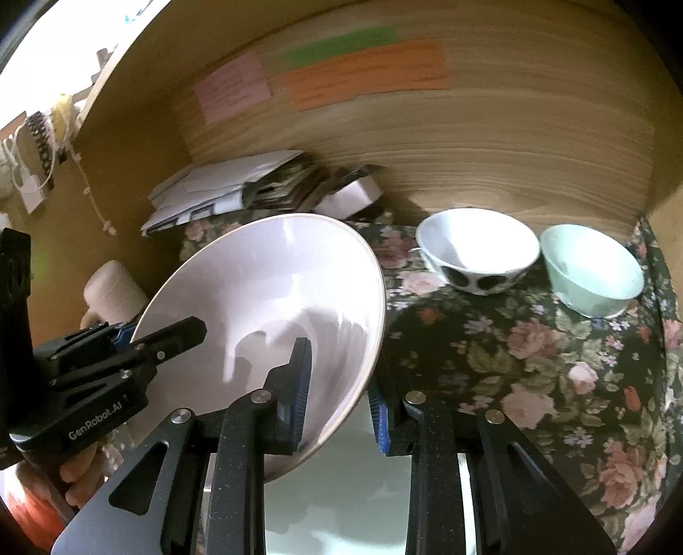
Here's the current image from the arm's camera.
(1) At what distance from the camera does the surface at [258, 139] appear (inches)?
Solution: 14 in
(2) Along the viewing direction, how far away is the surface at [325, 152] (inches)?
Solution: 13 in
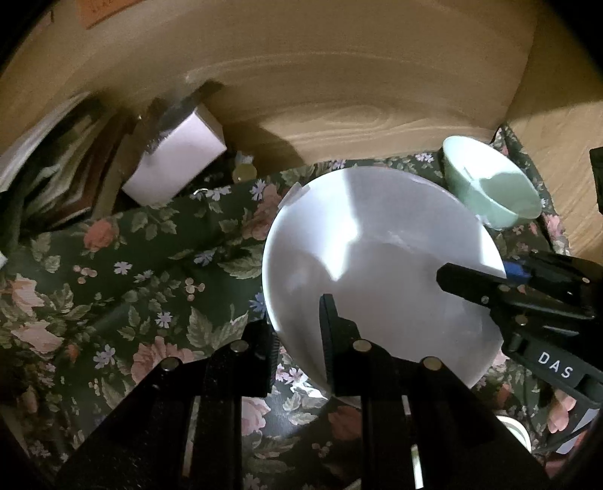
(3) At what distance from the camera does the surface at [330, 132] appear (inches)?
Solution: 9 in
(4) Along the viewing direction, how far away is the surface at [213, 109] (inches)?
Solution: 6 in
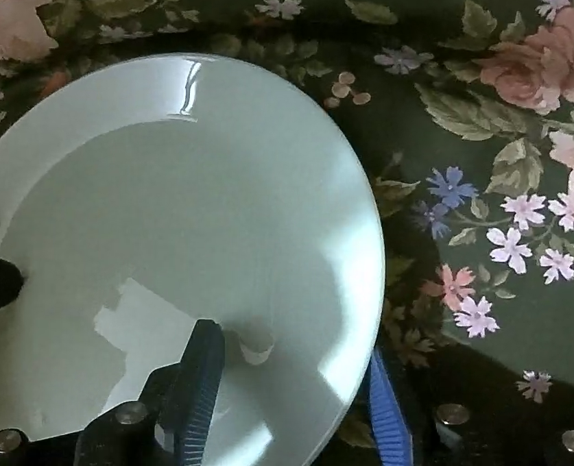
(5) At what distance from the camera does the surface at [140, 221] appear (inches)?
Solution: 6 in
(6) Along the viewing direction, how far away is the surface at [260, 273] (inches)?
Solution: 5 in
